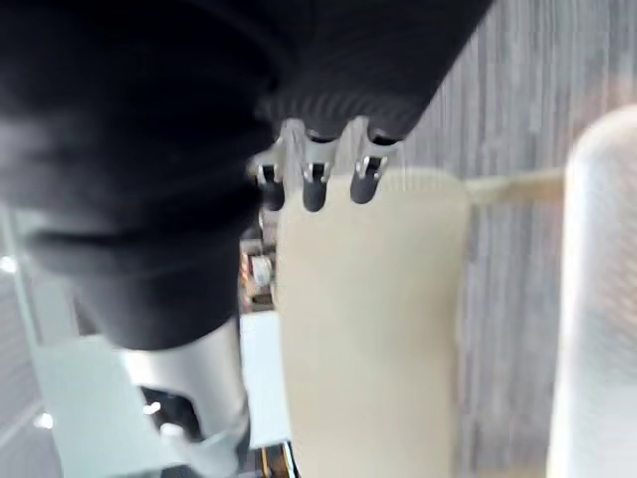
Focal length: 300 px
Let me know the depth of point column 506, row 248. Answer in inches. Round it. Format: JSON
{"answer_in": 36}
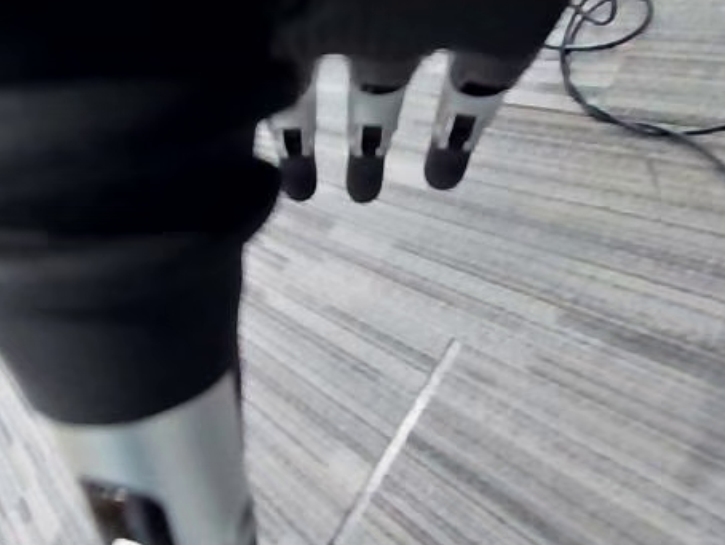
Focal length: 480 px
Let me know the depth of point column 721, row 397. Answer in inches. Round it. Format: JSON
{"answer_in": 17}
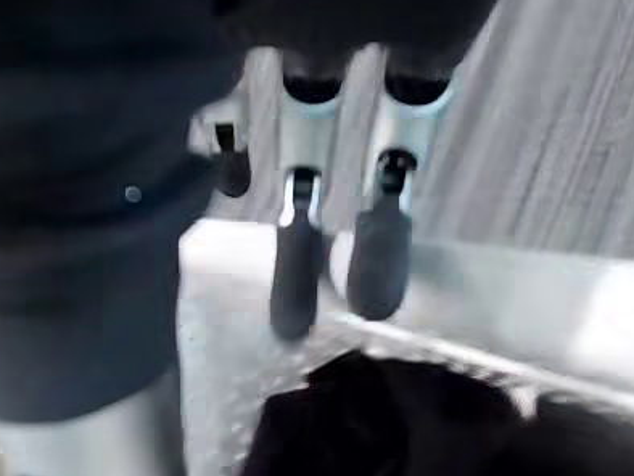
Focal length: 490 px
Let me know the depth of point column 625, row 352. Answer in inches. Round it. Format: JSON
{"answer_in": 6}
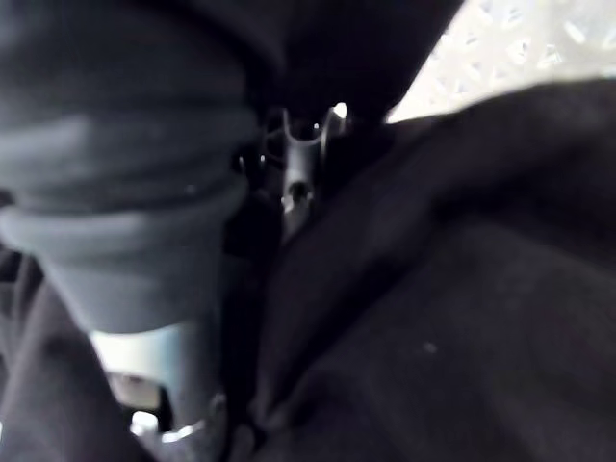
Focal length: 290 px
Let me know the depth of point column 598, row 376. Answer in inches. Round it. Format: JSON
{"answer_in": 3}
